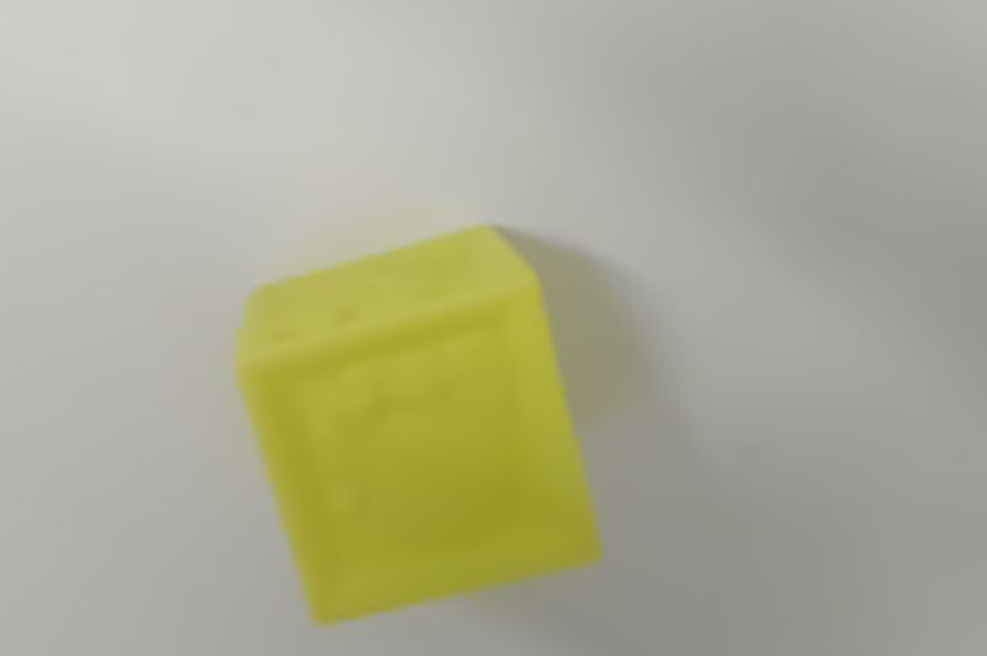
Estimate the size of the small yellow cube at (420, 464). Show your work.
Physical span ≈ 6.9 cm
Opposite edges: (371, 258), (452, 594)
Span in pixels = √((452 - 371)² + (594 - 258)²) = 346 px
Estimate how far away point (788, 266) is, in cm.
25.6
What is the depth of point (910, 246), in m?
0.25
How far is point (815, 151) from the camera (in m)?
0.25
